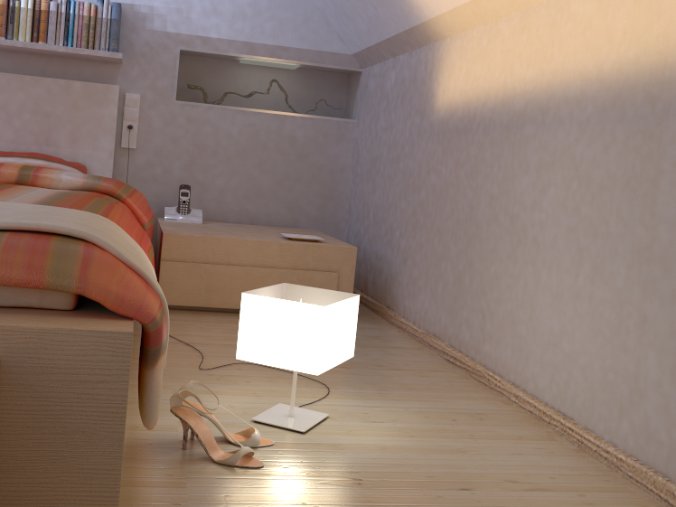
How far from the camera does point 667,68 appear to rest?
191 cm

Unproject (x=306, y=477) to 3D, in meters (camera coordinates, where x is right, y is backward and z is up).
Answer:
(-0.07, -1.73, -0.48)

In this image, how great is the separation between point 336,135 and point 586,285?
248cm

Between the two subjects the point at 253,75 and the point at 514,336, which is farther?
the point at 253,75

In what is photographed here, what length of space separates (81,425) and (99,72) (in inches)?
124

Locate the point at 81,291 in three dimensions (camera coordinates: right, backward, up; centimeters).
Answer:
(-44, -137, -7)

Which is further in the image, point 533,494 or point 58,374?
point 533,494

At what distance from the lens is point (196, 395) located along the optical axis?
6.03 ft

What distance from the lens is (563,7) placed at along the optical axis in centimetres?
239

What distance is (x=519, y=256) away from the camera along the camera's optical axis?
2.56 m

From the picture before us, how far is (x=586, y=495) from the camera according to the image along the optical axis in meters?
1.81

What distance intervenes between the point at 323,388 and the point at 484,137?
3.52 ft

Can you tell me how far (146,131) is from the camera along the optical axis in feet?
13.8

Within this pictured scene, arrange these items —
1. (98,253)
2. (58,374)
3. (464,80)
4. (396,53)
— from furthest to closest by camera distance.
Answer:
(396,53) → (464,80) → (98,253) → (58,374)

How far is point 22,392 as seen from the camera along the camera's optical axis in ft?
4.20

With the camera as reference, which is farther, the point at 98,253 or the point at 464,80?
the point at 464,80

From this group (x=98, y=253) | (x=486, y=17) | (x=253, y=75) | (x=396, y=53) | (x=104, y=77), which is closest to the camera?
(x=98, y=253)

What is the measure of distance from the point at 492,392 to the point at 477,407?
0.20 m

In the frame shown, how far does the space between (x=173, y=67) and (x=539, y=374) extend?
105 inches

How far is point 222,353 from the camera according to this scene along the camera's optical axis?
8.97 ft

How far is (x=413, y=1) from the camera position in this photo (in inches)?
129

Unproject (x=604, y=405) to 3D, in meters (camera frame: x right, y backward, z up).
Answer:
(0.67, -2.08, -0.38)

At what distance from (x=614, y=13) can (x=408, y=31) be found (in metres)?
1.50
